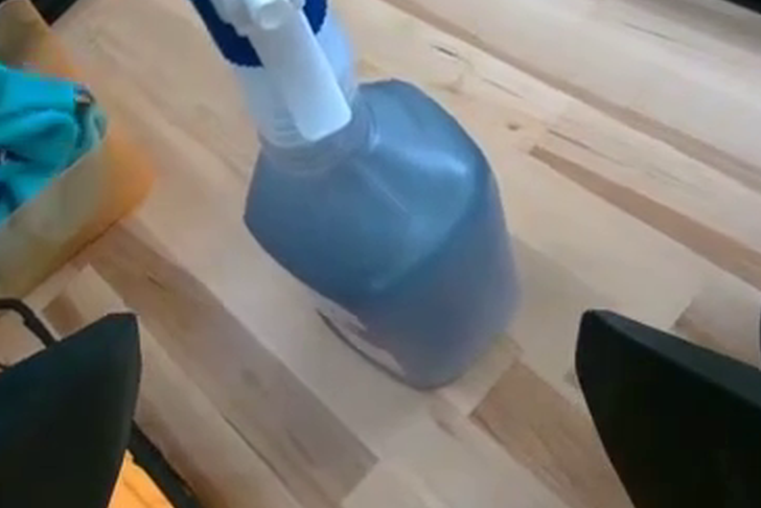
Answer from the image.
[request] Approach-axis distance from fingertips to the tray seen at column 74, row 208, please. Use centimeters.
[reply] Roughly 31.4cm
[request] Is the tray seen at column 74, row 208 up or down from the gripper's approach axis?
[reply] Down
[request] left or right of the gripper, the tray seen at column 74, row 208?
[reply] Left
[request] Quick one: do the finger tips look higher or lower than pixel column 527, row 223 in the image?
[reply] Lower
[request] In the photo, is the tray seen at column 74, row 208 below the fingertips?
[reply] No
